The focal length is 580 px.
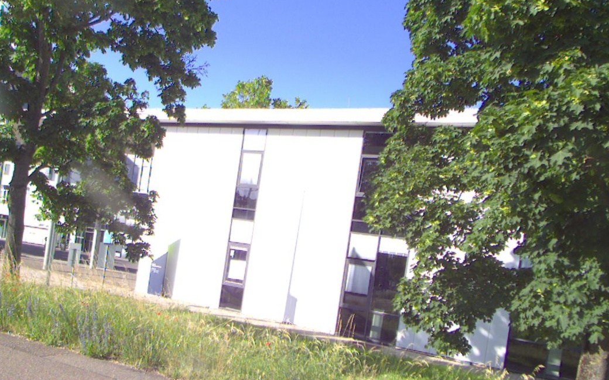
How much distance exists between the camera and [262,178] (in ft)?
80.1

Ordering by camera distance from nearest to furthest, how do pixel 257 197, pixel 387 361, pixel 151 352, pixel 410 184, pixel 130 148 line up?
pixel 151 352 < pixel 410 184 < pixel 130 148 < pixel 387 361 < pixel 257 197

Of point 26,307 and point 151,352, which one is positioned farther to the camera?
point 26,307

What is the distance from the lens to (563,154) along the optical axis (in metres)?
5.26

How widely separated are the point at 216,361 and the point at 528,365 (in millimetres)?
17242

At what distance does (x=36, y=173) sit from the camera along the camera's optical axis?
14.2 m

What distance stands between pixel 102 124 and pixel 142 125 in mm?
896

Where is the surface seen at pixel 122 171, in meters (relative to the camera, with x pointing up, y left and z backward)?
(0.52, 5.25, -16.32)

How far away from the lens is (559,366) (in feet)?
64.5

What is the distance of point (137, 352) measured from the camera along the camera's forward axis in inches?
290

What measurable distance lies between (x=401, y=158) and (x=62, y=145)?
8.58 metres

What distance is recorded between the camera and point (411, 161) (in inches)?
408

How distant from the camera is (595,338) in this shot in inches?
301

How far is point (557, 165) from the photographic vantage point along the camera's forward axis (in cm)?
533

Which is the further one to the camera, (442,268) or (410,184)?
(410,184)

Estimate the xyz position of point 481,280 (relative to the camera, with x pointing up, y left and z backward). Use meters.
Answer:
(-1.46, -2.87, -9.76)

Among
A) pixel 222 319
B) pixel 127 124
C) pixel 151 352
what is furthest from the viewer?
pixel 222 319

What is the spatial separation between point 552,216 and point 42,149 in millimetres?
12505

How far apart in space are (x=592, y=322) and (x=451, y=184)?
3.11m

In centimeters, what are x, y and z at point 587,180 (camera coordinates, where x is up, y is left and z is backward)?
(6, -284, -632)

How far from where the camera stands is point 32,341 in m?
7.89

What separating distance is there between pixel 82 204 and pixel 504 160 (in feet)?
38.6

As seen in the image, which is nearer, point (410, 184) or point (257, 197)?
point (410, 184)
